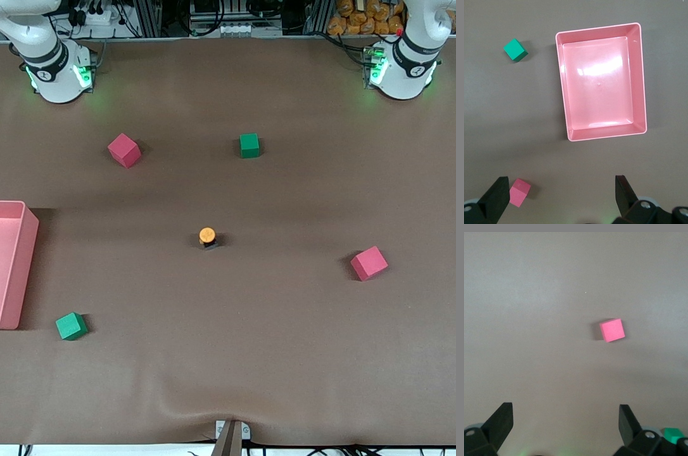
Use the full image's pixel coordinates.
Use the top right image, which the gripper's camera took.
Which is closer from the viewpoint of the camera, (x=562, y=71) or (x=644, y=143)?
(x=562, y=71)

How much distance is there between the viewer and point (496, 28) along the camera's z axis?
59.8 centimetres

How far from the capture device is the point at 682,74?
61.5cm

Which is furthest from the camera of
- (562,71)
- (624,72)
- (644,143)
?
(644,143)

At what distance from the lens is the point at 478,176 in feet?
2.25

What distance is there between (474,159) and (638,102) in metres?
0.63

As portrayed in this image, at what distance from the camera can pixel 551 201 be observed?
0.70m

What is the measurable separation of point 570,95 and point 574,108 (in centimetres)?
4.9

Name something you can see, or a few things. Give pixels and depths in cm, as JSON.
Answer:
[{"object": "pink tray", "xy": [638, 78], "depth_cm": 55.5}, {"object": "green cube", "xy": [514, 50], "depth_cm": 56.3}]

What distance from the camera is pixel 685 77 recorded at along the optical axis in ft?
2.02

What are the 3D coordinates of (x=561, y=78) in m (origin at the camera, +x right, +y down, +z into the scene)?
(-0.042, -0.099, 0.536)

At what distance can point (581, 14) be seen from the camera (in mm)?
588

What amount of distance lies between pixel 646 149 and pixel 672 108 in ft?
0.56

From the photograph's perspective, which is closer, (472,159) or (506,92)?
(506,92)

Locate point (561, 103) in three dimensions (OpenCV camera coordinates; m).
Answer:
(-0.052, -0.030, 0.636)

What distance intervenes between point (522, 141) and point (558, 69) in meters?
0.29

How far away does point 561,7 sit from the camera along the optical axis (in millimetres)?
585

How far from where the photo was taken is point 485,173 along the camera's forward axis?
0.68 meters
